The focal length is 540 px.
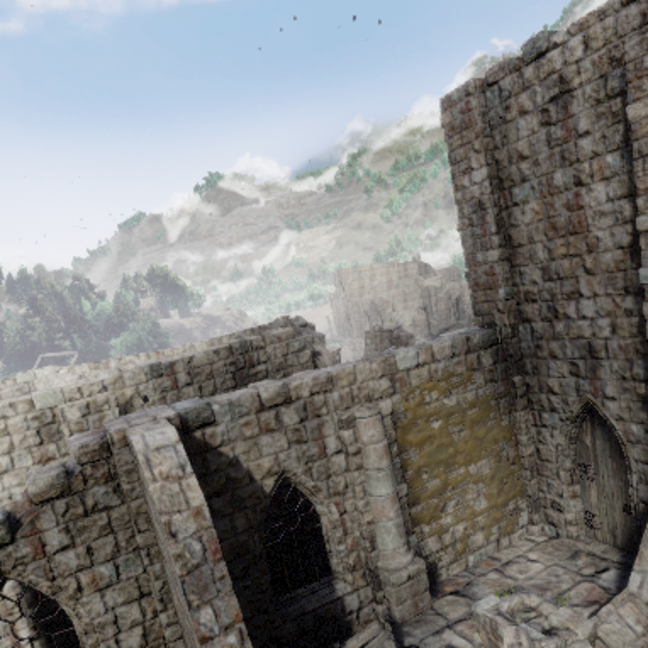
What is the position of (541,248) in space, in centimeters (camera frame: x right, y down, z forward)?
(521, -170, 1319)

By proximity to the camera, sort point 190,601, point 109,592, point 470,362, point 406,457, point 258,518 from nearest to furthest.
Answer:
point 190,601
point 109,592
point 258,518
point 406,457
point 470,362

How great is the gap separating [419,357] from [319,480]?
3841 mm

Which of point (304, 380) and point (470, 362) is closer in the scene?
point (304, 380)

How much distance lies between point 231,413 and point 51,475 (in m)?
3.39

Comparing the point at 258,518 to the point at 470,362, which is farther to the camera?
the point at 470,362

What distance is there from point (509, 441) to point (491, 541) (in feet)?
9.07

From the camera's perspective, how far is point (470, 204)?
1453 cm

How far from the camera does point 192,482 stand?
835 cm

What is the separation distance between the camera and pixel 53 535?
9274mm

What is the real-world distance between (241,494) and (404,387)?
15.0 feet

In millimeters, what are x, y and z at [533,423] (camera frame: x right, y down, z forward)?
(5682, 2755, 14343)

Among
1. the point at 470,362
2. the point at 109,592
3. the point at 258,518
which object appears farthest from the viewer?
the point at 470,362

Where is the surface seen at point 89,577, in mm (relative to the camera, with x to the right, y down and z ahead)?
(-4304, 4676, 9483)

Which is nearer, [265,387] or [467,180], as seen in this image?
[265,387]

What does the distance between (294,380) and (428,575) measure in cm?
620

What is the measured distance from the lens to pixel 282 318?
83.5 ft

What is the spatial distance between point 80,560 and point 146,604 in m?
1.56

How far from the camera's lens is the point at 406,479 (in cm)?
1271

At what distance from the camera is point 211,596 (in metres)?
7.64

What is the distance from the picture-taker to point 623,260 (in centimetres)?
1139

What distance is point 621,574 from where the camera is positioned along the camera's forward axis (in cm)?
1197

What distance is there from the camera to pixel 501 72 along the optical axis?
13.3m
